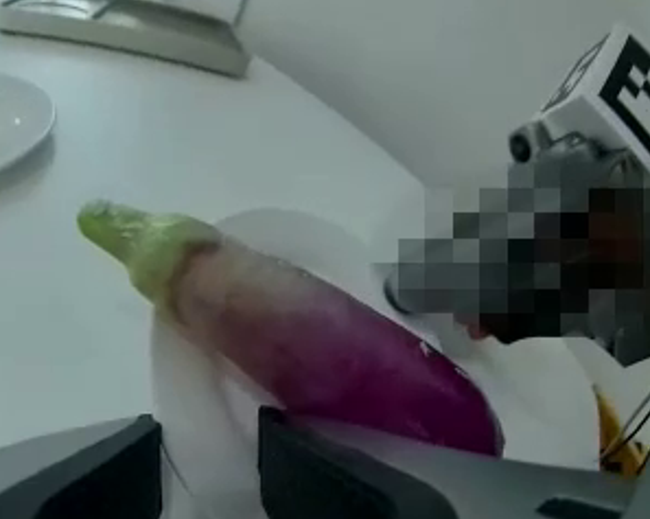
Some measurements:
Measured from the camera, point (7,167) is 122mm away.
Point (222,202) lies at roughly 205mm from the camera.
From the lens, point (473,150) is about 479mm away.
